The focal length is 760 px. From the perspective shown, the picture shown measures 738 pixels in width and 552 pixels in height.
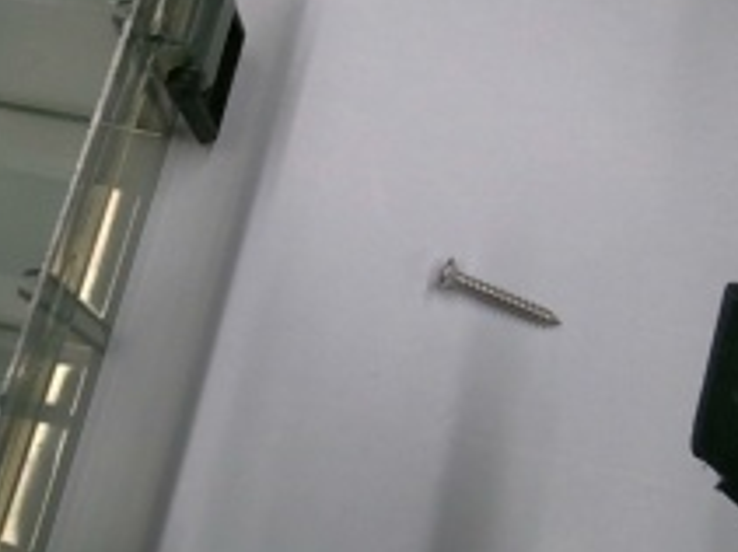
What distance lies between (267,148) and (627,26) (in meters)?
0.082

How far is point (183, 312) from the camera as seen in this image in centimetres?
14.8

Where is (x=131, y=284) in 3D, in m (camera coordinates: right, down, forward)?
(-0.048, 0.002, 0.149)

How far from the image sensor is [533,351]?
14.9cm

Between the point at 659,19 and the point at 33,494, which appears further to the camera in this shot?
the point at 659,19

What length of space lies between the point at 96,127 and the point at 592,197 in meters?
0.098

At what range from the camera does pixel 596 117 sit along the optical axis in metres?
0.166

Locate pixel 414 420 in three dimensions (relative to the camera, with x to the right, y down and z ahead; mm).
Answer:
(8, 27, 144)

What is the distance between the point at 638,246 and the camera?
157 millimetres

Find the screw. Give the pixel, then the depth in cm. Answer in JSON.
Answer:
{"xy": [494, 295], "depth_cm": 15.0}

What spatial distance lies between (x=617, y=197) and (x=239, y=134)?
0.078 metres

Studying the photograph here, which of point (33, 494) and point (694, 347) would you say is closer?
point (33, 494)

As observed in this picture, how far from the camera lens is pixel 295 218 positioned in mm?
156

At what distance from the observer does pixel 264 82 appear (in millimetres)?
165

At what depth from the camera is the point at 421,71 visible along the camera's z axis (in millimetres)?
168

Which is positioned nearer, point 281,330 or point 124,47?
point 124,47

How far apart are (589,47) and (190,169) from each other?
0.293 feet

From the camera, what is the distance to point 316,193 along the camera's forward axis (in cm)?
15.7
